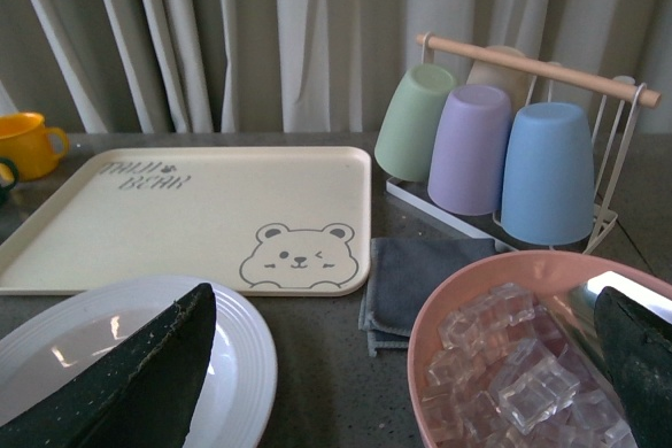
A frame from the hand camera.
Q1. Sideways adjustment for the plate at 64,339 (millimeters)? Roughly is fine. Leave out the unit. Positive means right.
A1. -251

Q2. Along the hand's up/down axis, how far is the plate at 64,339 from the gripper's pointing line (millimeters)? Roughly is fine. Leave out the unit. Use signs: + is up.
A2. -211

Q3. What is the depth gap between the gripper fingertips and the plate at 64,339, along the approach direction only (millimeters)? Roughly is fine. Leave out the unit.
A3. 180

